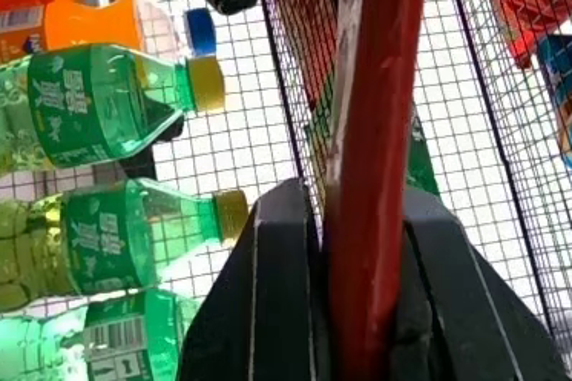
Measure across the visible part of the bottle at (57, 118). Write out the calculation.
Physical size ≈ 5.7 cm
Opposite edges: (47, 53), (66, 166)
Apparent size = √((66 − 47)² + (166 − 53)²) = 115 px
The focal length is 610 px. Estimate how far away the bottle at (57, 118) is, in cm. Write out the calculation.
Depth = focal length × physical size / apparent size = 610 × 5.7 / 115 = 30.2 cm
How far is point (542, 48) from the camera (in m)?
0.383
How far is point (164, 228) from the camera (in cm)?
32.5
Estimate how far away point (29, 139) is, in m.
0.288
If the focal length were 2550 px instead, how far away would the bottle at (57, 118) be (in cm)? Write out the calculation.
Depth = focal length × physical size / apparent size = 2550 × 5.7 / 115 = 126.4 cm
